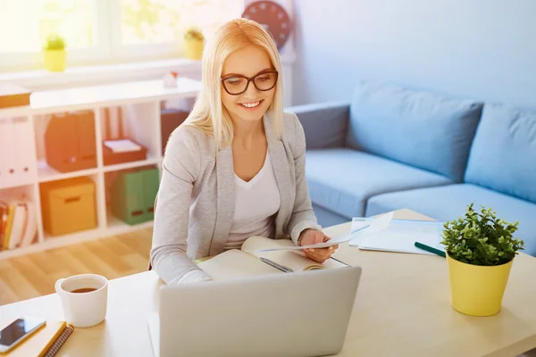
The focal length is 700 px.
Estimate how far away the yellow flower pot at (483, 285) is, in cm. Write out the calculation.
Edges: (446, 262), (513, 262)
True size across the line of sight ≈ 14.0 cm
Size in pixels = 513 - 446 = 67 px
Depth = focal length · true size / size in pixels = 700 · 14.0 / 67 = 146.3 cm
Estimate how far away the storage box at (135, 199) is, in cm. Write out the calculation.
Edges: (134, 170), (134, 224)
True size across the line of sight ≈ 29.1 cm
Size in pixels = 224 - 170 = 54 px
Depth = focal length · true size / size in pixels = 700 · 29.1 / 54 = 377.2 cm
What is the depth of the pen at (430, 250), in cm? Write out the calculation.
Edges: (414, 243), (446, 255)
True size across the line of sight ≈ 8.6 cm
Size in pixels = √((446 - 414)² + (255 - 243)²) = 34 px
Depth = focal length · true size / size in pixels = 700 · 8.6 / 34 = 177.1 cm
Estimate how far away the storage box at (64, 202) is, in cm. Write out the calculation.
Edges: (68, 178), (68, 234)
True size across the line of sight ≈ 28.4 cm
Size in pixels = 234 - 178 = 56 px
Depth = focal length · true size / size in pixels = 700 · 28.4 / 56 = 355.0 cm
